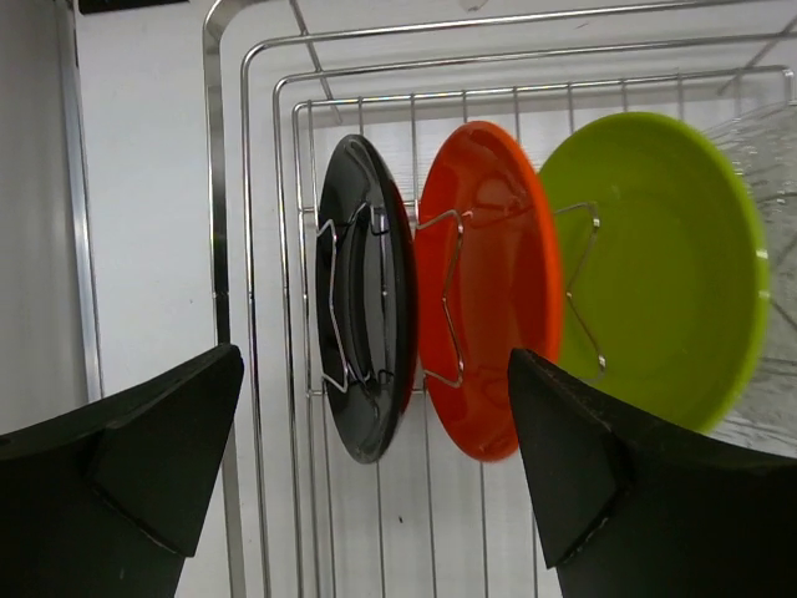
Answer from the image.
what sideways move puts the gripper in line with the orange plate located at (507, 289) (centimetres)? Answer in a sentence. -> To line the gripper up with the orange plate located at (507, 289), it needs to move 5.3 centimeters to the right.
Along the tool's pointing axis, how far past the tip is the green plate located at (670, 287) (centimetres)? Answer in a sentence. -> Depth-wise, along the approach, the green plate located at (670, 287) lies in front of the fingers by 4.5 centimeters.
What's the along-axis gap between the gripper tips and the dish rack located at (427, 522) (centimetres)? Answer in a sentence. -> In the pointing direction, the distance still to close between the jaws and the dish rack located at (427, 522) is 0.7 centimeters.
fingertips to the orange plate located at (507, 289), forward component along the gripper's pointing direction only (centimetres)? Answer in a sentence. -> Along the tool axis, the orange plate located at (507, 289) sits beyond the tool tip by 4.8 centimeters.
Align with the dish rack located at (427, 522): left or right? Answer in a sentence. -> The side of the gripper that the dish rack located at (427, 522) is on is the right.
